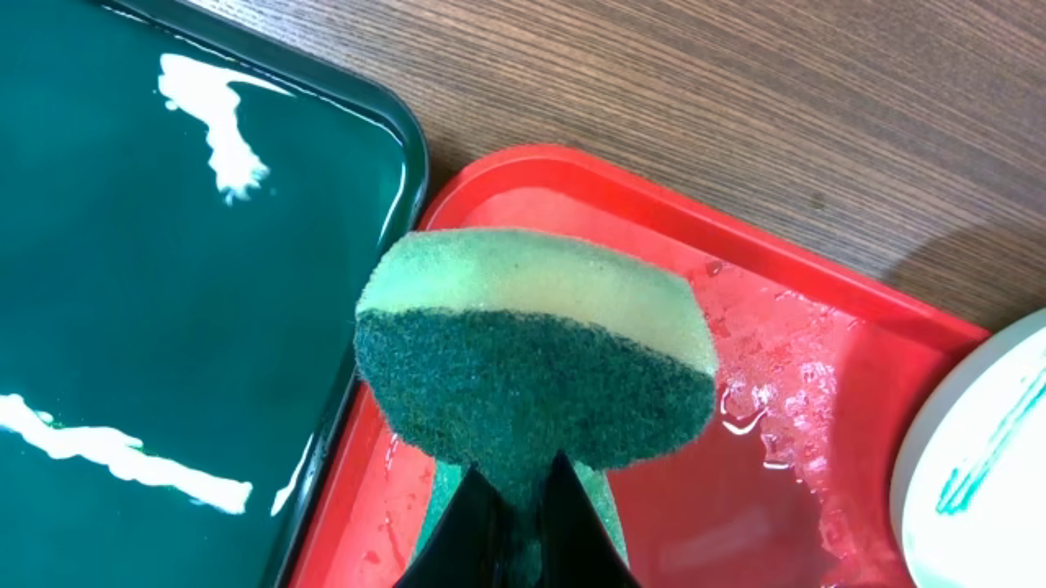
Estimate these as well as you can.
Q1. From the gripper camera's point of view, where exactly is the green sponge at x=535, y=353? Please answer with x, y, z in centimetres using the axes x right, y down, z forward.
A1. 0.1, 0.8, 7.8

